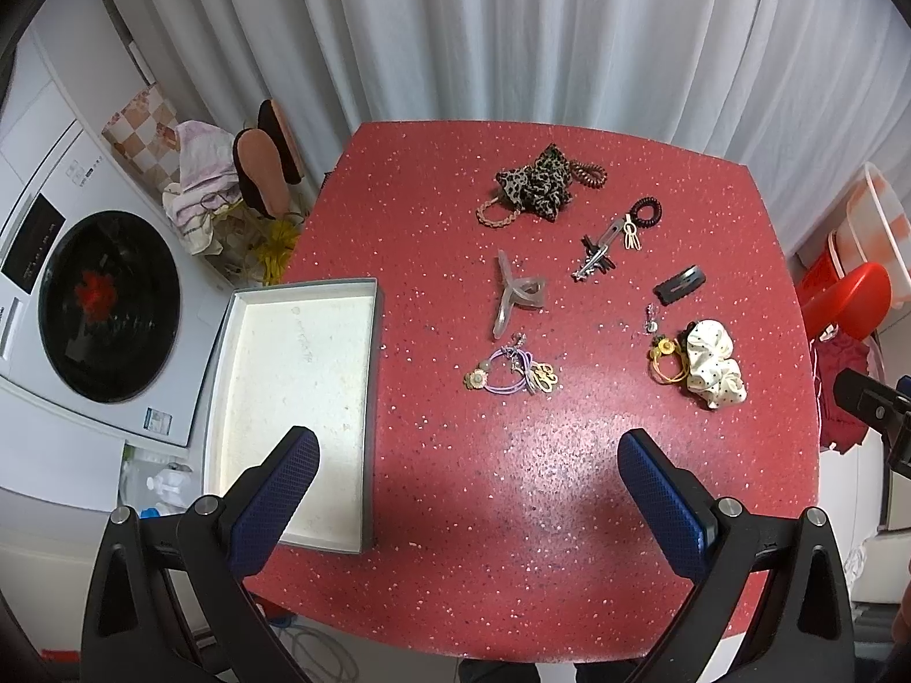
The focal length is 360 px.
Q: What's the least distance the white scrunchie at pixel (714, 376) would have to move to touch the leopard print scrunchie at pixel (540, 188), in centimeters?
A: Roughly 21.8 cm
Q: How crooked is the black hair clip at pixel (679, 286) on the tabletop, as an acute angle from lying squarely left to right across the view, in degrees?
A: Roughly 23 deg
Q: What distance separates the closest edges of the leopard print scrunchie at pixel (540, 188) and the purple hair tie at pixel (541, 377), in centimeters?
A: Roughly 15.4 cm
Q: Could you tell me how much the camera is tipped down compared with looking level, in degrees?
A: Roughly 67 deg
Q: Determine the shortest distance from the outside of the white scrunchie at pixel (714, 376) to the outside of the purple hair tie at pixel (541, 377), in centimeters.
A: Roughly 14.1 cm
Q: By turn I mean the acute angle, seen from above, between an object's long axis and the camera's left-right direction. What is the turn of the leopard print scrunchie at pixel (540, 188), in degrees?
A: Roughly 38 deg
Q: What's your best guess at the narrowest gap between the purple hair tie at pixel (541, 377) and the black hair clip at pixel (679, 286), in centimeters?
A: Roughly 16.0 cm
